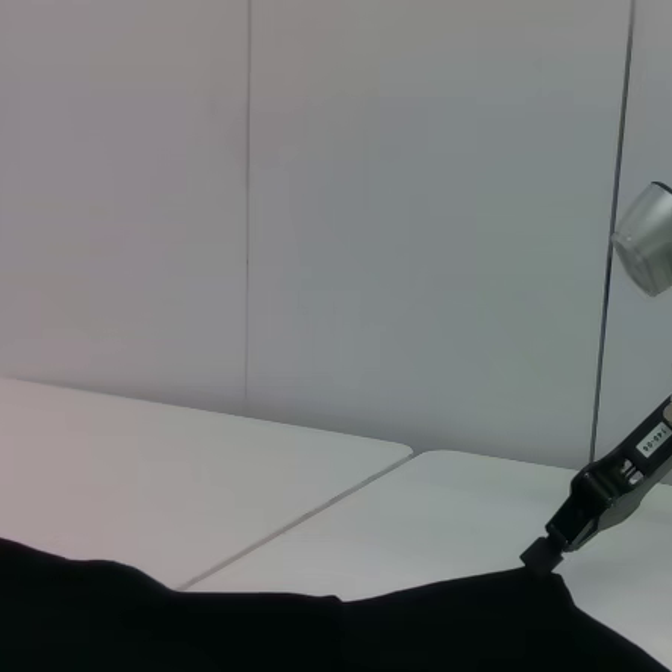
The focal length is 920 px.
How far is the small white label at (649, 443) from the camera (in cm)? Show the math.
Real size ≈ 2.1 cm
Edge pixels: (640, 453), (666, 427)
Size in pixels = √((666 − 640)² + (453 − 427)²) = 37 px
Depth = focal length × real size ÷ size in pixels = 920 × 2.1 ÷ 37 = 52.2 cm
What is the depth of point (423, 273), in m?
0.880
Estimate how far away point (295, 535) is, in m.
0.652
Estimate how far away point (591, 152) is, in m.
0.810
